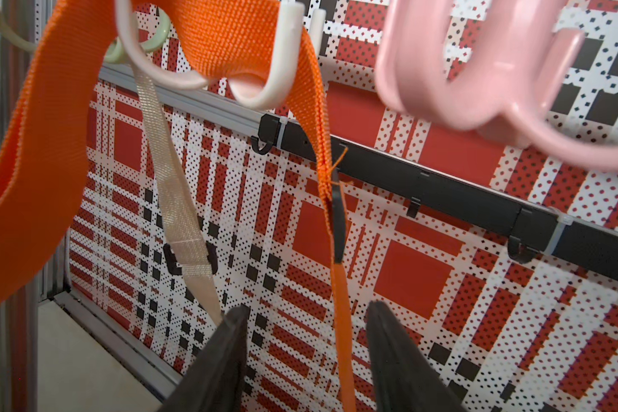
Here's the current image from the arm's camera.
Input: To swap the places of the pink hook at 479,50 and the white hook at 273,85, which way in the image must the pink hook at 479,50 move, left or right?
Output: left
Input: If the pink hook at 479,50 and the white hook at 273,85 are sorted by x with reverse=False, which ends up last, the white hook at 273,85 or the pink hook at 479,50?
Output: the pink hook
